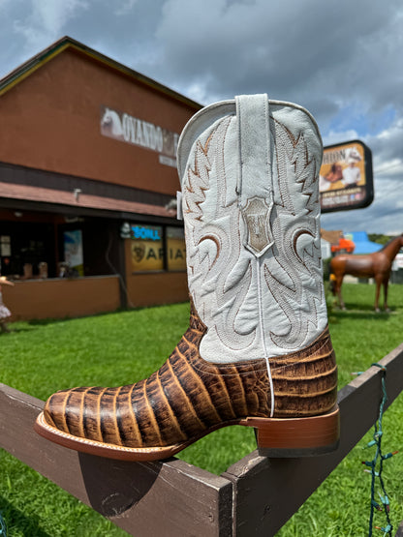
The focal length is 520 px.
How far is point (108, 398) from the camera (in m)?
0.545
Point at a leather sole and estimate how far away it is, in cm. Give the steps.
Location: (266, 437)
Endpoints: (37, 432), (336, 434)
Apparent size = √((336 − 37)² + (434 − 432)²) = 299 px
Actual size ≈ 29.6 cm
Depth = focal length × actual size ÷ apparent size = 520 × 29.6 ÷ 299 = 51.5 cm
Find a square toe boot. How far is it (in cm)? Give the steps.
Location: (232, 301)
Endpoints: (177, 452), (291, 104)
Apparent size = √((291 − 177)² + (452 − 104)²) = 366 px
Actual size ≈ 37.1 cm
Depth = focal length × actual size ÷ apparent size = 520 × 37.1 ÷ 366 = 52.7 cm
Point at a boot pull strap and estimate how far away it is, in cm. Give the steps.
Location: (255, 171)
Endpoints: (251, 96), (259, 256)
Apparent size = √((259 − 251)² + (256 − 96)²) = 160 px
Actual size ≈ 16.1 cm
Depth = focal length × actual size ÷ apparent size = 520 × 16.1 ÷ 160 = 52.3 cm
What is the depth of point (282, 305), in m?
0.531
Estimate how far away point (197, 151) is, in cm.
53.6
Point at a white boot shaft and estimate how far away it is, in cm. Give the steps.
Location: (254, 226)
Endpoints: (246, 97), (260, 358)
Apparent size = √((260 − 246)² + (358 − 97)²) = 261 px
Actual size ≈ 26.6 cm
Depth = focal length × actual size ÷ apparent size = 520 × 26.6 ÷ 261 = 53.0 cm
